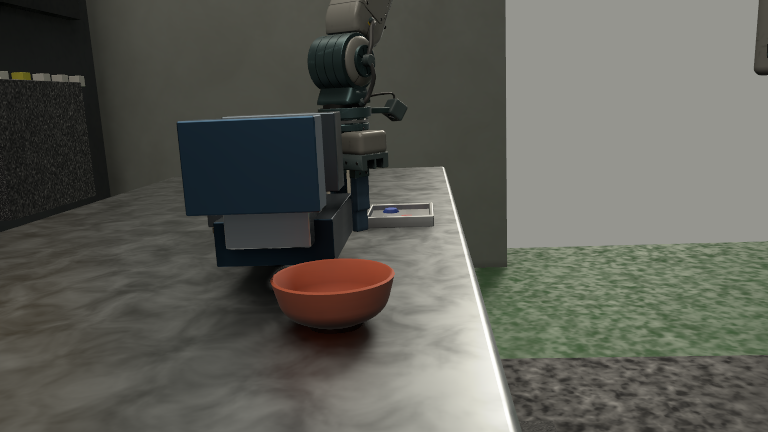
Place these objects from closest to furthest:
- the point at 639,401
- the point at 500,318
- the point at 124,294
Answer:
the point at 124,294 → the point at 639,401 → the point at 500,318

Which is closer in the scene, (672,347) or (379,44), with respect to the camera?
(672,347)

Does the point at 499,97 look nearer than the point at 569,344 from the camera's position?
No

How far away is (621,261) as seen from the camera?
3.615 metres

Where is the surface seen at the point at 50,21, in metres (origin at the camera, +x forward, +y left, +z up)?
(2.912, 1.577, 0.920)

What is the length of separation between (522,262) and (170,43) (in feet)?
7.880

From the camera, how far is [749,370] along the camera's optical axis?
2157mm

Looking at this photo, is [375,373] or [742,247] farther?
[742,247]

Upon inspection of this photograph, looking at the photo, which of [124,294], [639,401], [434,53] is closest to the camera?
[124,294]

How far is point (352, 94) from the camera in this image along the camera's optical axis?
774mm

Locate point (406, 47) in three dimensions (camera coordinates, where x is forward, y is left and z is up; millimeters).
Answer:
(3408, -125, 933)

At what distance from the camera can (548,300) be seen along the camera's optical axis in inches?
117.94

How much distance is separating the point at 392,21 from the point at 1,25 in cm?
185.5

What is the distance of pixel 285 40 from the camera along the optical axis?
3.443 meters

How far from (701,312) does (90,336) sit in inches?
109.67

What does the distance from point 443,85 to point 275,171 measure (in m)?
2.973

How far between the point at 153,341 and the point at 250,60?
124.16 inches

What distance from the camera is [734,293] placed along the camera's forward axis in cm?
297.9

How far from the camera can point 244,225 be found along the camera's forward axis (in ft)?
2.081

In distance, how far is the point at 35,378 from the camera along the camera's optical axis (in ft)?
1.536

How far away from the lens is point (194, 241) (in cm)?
92.2

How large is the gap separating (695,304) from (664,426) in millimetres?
1214

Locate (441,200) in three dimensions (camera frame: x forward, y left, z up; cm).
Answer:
(118.8, -11.1, 3.0)
